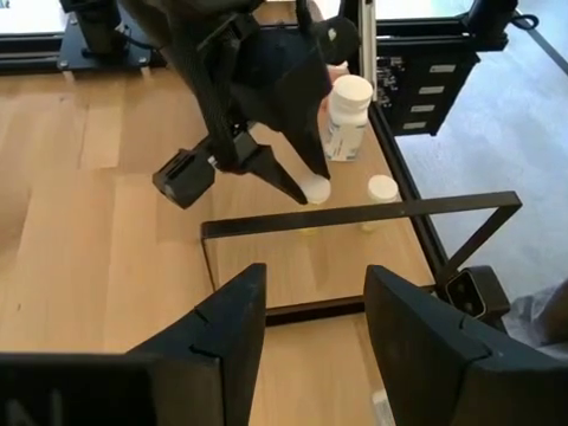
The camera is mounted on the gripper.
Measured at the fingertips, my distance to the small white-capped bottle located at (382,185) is 250 millimetres.
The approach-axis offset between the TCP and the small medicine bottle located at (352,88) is 295 millimetres.
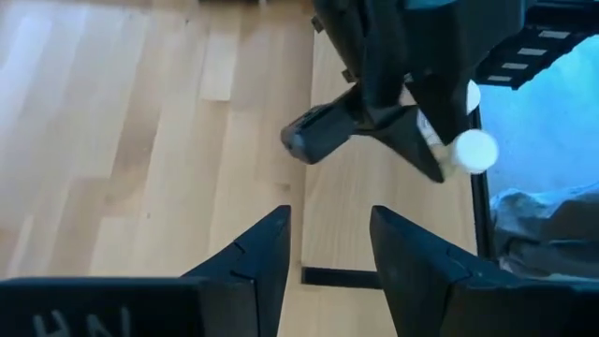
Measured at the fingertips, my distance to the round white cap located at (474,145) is 142 millimetres.
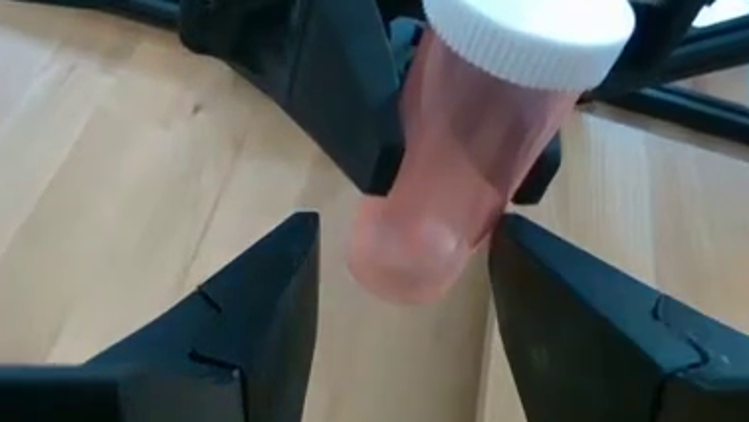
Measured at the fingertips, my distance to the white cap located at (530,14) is 47 millimetres.
